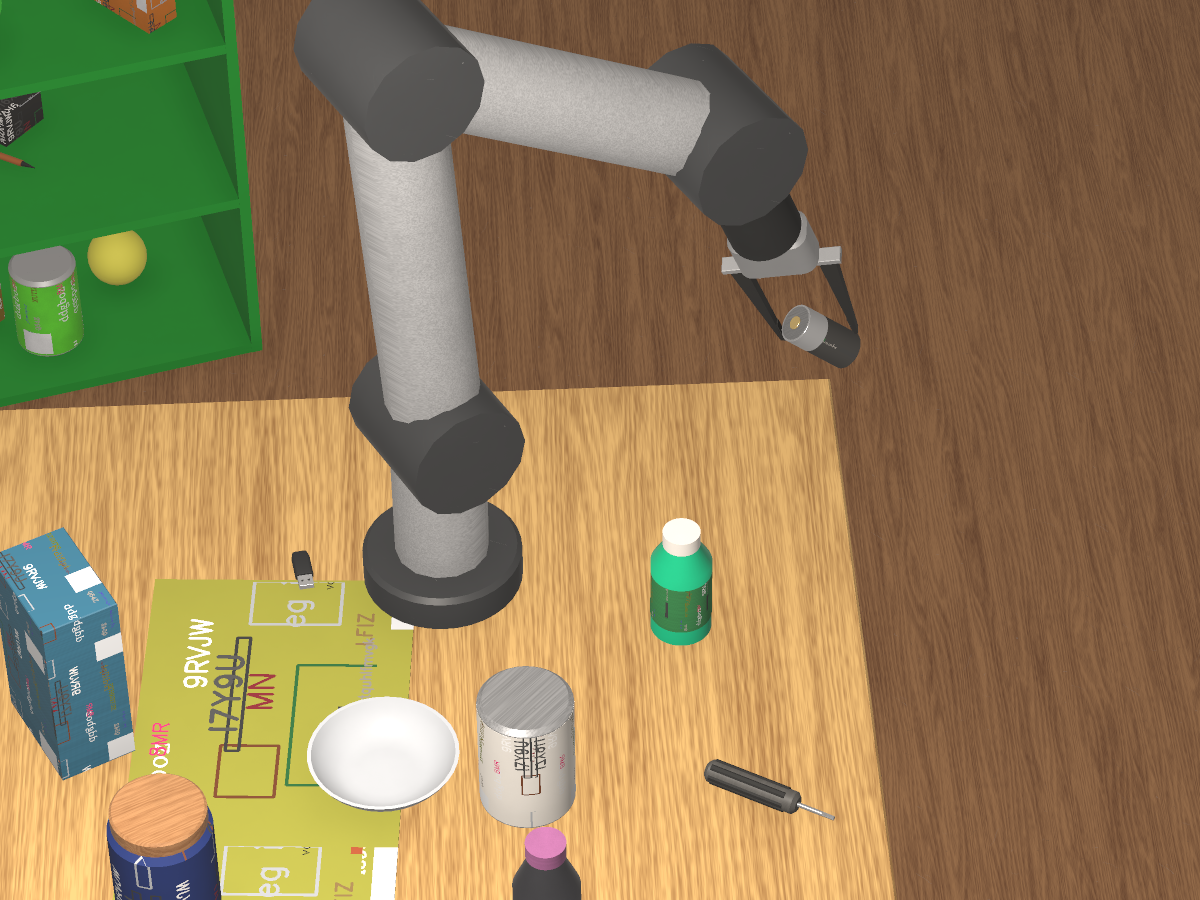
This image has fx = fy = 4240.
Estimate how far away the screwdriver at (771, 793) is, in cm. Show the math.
True size ≈ 10.8 cm
Opposite edges: (705, 768), (834, 818)
Apparent size = √((834 − 705)² + (818 − 768)²) = 138 px
Distance from the camera = focal length × true size / apparent size = 4240 × 10.8 / 138 = 331.8 cm
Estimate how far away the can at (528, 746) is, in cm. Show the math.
True size ≈ 7.3 cm
Opposite edges: (478, 747), (574, 746)
Apparent size = √((574 − 478)² + (747 − 746)²) = 96 px
Distance from the camera = focal length × true size / apparent size = 4240 × 7.3 / 96 = 322.4 cm
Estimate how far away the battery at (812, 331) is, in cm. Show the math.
True size ≈ 6.8 cm
Opposite edges: (785, 317), (856, 354)
Apparent size = √((856 − 785)² + (354 − 317)²) = 80 px
Distance from the camera = focal length × true size / apparent size = 4240 × 6.8 / 80 = 360.4 cm
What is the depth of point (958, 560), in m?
4.49
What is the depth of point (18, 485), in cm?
352.8
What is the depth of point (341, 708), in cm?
330.1
